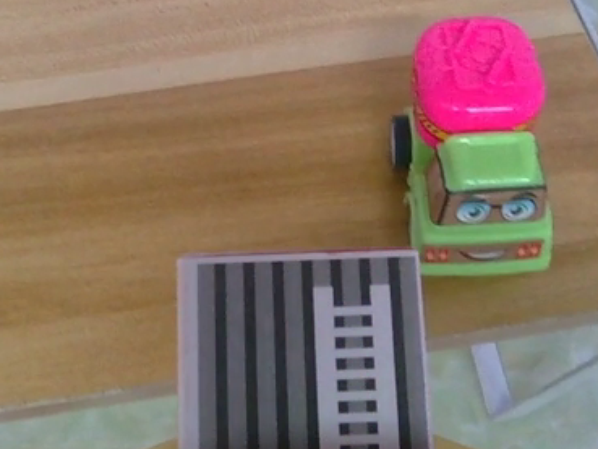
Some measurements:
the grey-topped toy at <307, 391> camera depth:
0.064 meters
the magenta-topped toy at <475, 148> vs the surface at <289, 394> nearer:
the surface at <289, 394>
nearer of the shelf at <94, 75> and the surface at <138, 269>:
the surface at <138, 269>
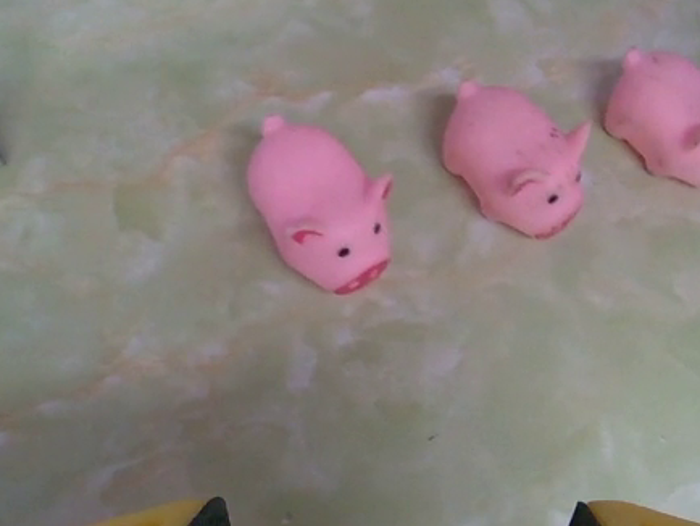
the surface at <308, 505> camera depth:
0.161 meters
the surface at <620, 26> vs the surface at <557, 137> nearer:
the surface at <557, 137>
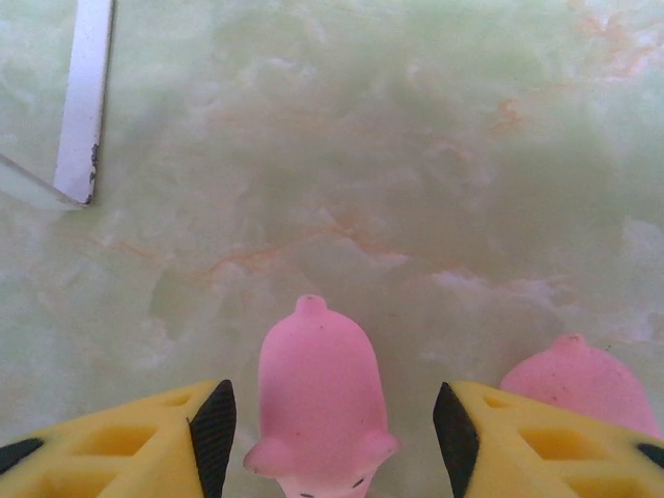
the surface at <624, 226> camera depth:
0.124 meters
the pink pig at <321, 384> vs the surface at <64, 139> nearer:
the pink pig at <321, 384>
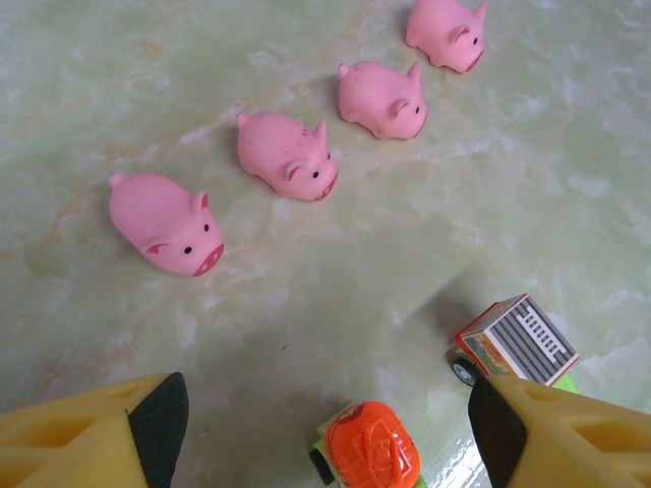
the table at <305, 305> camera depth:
0.173 meters
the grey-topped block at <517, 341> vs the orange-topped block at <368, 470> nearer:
the orange-topped block
